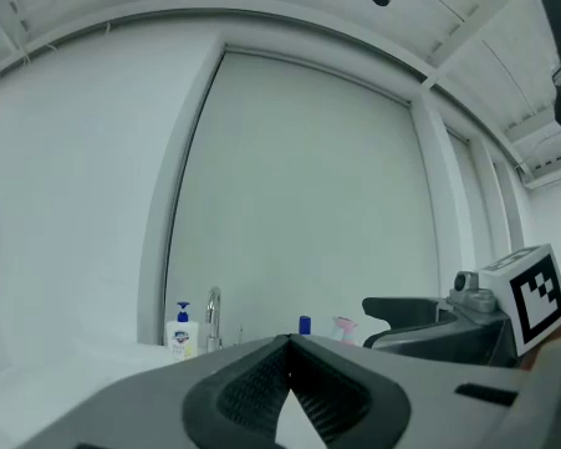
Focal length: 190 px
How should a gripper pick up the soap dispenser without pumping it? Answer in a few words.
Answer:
Grip the body's sides, not the pump.
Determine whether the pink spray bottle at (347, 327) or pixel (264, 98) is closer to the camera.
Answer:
the pink spray bottle at (347, 327)
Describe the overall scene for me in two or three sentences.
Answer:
The camera looks upward in a white room with a beamed ceiling and a tall, pale window or panel. A few cleaning items and a curved metal faucet stand in the background, partly hidden behind the gripper. On the right is a dark grey device with a black-and-white square marker beside it.
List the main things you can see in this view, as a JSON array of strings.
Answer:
["pump soap bottle", "faucet", "blue-topped item", "spray bottle with pink trigger", "dark grey gripper-like device", "black-and-white square marker", "large pale window or panel", "white walls", "white ceiling with beams", "black textured gripper fingers"]
